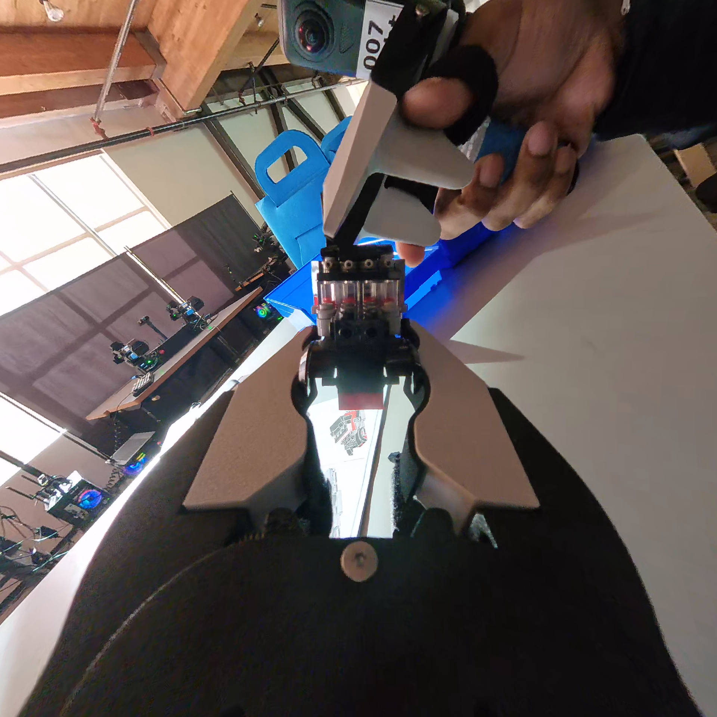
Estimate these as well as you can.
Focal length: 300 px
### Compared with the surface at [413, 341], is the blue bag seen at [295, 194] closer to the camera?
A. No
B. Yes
A. No

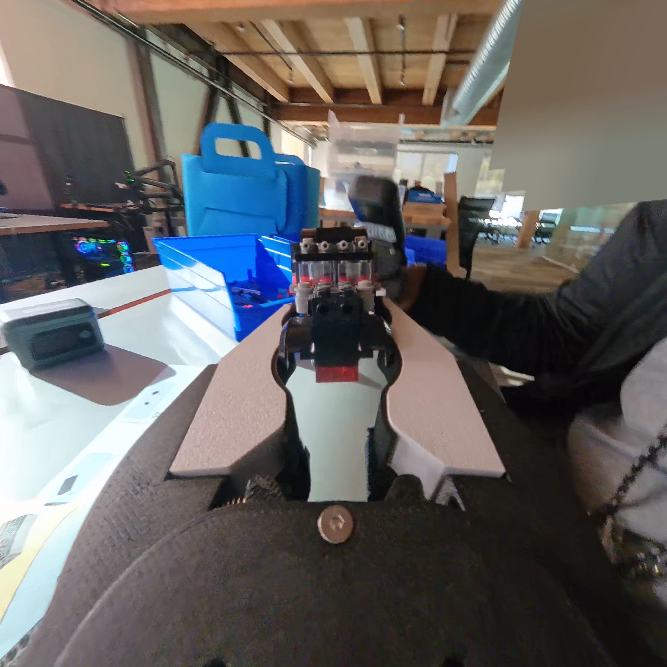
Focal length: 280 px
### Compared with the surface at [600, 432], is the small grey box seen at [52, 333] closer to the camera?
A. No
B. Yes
A. No

